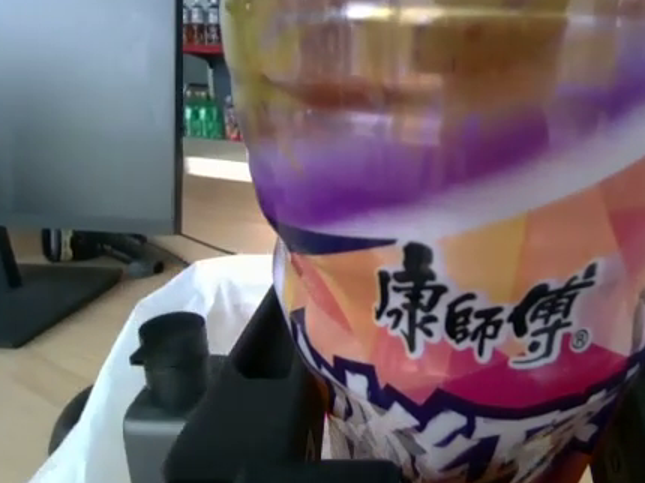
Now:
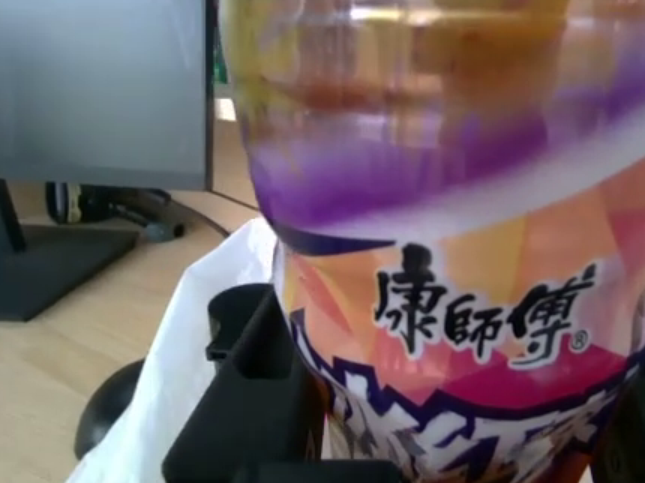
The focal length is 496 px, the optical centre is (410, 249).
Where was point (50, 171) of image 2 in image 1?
[44, 219]
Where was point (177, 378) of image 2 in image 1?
[121, 385]
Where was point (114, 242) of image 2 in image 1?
[100, 278]
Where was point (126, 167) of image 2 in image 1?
[108, 214]
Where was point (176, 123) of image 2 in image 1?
[150, 177]
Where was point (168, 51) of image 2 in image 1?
[144, 118]
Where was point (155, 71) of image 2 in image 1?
[133, 134]
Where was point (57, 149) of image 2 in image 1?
[50, 199]
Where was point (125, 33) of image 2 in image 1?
[108, 103]
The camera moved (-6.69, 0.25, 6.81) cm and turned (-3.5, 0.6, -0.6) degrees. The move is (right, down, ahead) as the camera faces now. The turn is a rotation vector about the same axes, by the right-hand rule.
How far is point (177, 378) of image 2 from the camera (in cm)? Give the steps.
In image 1: (121, 385)
Lens distortion: small
With the camera's turn undone = (121, 385) rotated by (3.5, -0.6, 0.6) degrees = (117, 351)
Shift in x = 117 − 177 = -60 px
Pixels from centre = 117 − 410 = -293 px
Depth = (focal length × move right − pixels from centre × move ahead) / shift = (496 × (-6.69) − (-293) × 6.81) / (-60) = (-3318.24 − (-1995.33)) / (-60) = -1322.91 / (-60) = 22.0 cm
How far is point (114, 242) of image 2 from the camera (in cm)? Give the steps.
In image 1: (100, 278)
Lens distortion: small
With the camera's turn undone = (100, 278) rotated by (3.5, -0.6, 0.6) degrees = (93, 244)
Shift in x = 93 − 114 = -21 px
Pixels from centre = 93 − 410 = -317 px
Depth = (focal length × move right − pixels from centre × move ahead) / shift = (496 × (-6.69) − (-317) × 6.81) / (-21) = (-3318.24 − (-2158.77)) / (-21) = -1159.47 / (-21) = 55.2 cm
